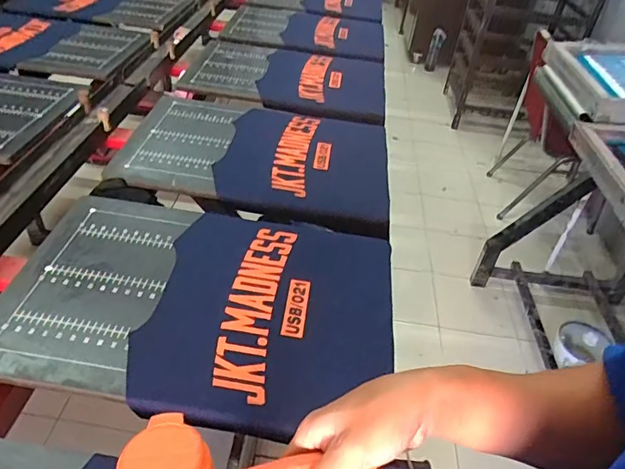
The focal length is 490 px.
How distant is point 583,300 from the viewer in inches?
89.17

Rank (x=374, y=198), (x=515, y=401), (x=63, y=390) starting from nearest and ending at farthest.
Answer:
(x=515, y=401) → (x=63, y=390) → (x=374, y=198)

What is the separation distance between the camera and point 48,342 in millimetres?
677

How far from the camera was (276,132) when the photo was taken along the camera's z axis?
1.27 metres

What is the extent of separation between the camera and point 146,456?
33.9 cm

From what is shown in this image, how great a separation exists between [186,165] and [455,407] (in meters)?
0.86

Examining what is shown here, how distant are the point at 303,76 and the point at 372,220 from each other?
0.81 metres

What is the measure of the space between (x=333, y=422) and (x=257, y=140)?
0.94 m

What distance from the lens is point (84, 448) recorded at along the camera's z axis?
0.58m

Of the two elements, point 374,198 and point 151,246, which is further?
point 374,198

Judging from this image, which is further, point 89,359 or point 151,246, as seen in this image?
point 151,246

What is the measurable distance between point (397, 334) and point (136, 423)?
5.078ft

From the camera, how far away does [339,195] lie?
1093 millimetres

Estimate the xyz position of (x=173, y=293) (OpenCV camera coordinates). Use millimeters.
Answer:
(-226, 95, 781)

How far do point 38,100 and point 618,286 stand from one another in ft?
7.89

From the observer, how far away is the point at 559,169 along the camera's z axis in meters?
2.61

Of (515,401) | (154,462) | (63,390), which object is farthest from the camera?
(63,390)

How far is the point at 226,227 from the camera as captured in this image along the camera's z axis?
931mm

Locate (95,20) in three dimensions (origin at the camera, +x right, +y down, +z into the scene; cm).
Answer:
(-83.4, -82.2, 184.3)

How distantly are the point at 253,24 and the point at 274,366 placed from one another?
72.65 inches

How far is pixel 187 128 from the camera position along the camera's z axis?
121.9 centimetres

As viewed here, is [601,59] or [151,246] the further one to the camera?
[601,59]

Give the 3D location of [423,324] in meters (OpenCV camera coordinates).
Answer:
(0.479, 0.391, 2.133)
